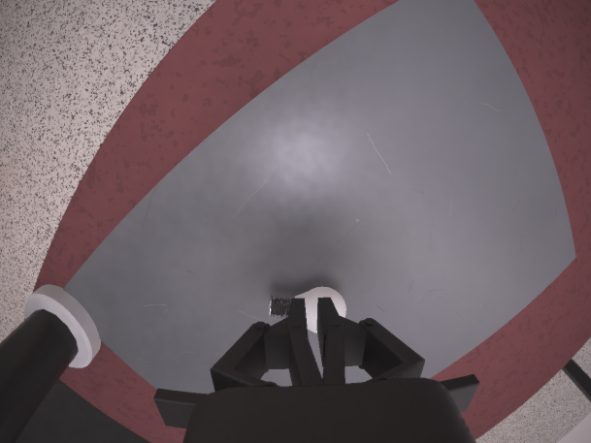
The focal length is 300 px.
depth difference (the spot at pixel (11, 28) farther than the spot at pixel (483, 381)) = 19.5 inches
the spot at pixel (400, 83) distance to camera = 7.0 inches
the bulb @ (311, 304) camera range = 7.7 inches
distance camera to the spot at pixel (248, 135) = 7.4 inches
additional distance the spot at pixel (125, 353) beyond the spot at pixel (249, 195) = 1.7 inches
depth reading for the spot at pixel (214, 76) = 7.0 inches
